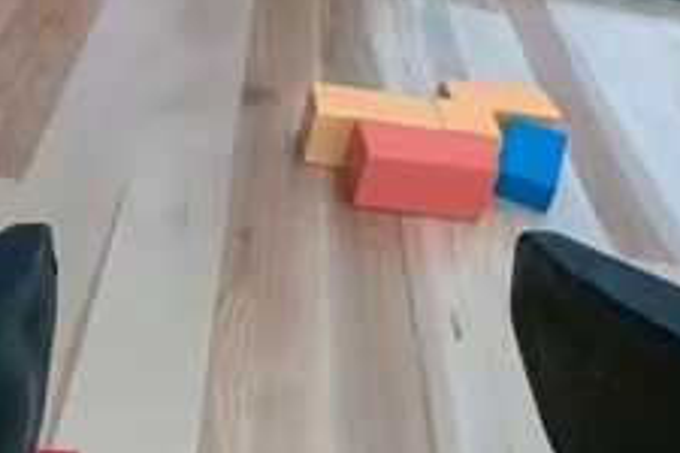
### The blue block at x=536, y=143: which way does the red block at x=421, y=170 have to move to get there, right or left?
right

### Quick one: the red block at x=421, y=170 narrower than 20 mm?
nope

